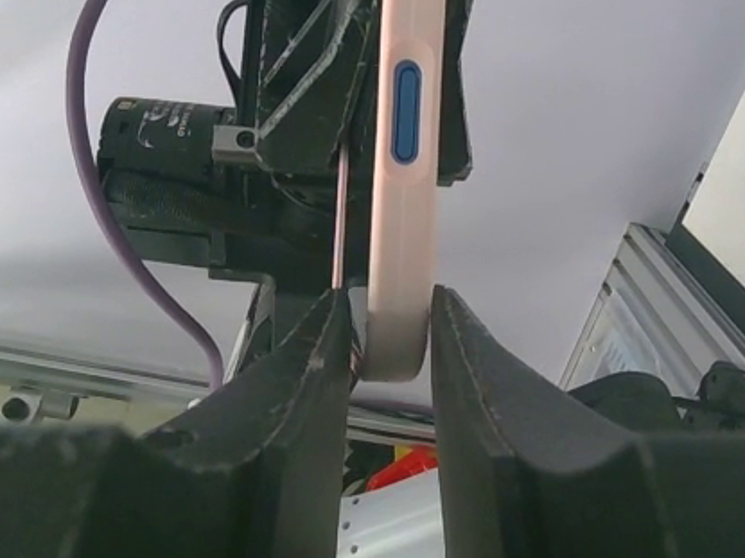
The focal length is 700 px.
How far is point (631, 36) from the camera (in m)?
0.639
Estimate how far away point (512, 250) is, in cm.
73.1
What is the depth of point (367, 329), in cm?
13.1
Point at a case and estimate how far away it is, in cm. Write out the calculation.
Pixel: (408, 103)
Endpoints: (379, 77), (440, 81)
Apparent size = sqrt((440 - 379)^2 + (81 - 77)^2) = 61 px
Actual size ≈ 1.1 cm
Depth = focal length * actual size / apparent size = 700 * 1.1 / 61 = 12.6 cm
